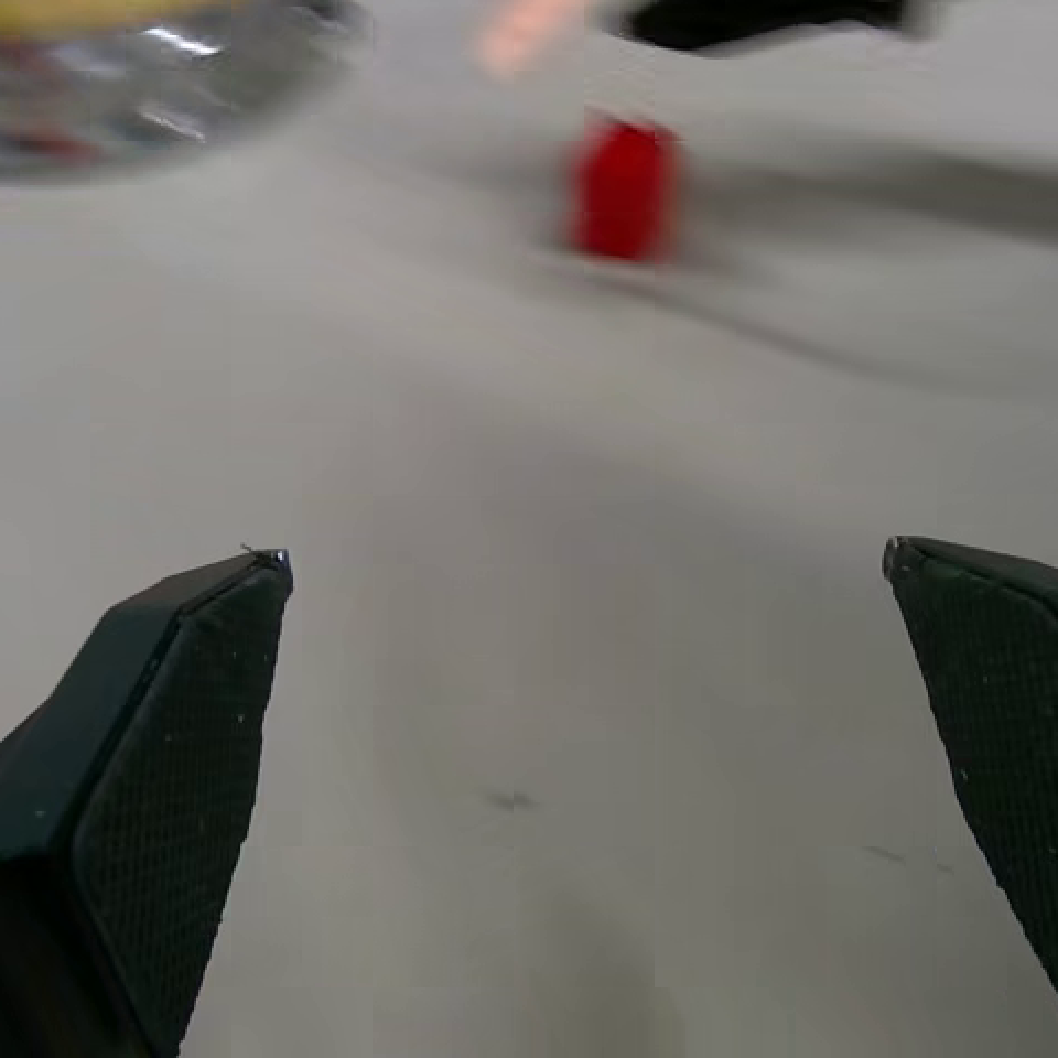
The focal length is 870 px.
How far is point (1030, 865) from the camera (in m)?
0.075
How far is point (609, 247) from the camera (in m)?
0.293
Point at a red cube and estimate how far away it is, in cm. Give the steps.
Pixel: (624, 186)
Endpoints: (619, 258), (629, 122)
Span in pixels = sqrt((629 - 619)^2 + (258 - 122)^2) = 136 px
True span ≈ 4.2 cm
Depth = focal length * true span / span in pixels = 870 * 4.2 / 136 = 26.9 cm
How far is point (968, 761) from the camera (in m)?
0.086
